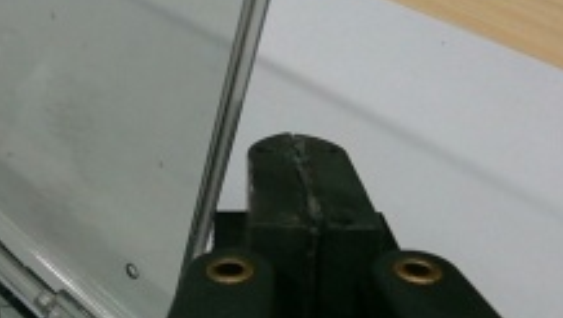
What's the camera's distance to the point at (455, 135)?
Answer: 21.0 centimeters
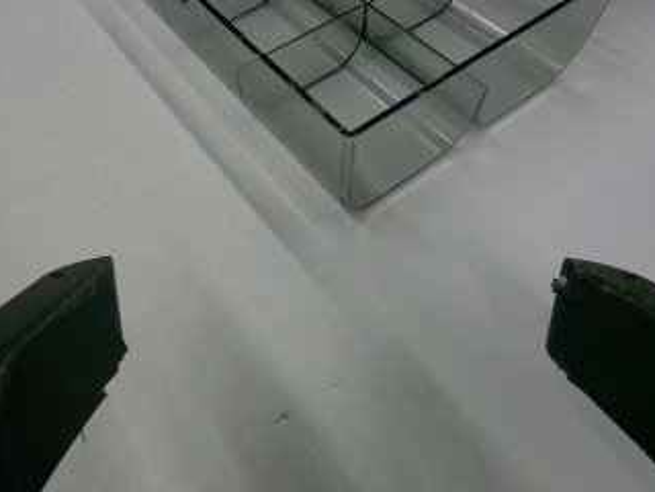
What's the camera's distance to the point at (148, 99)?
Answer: 18.5 centimeters
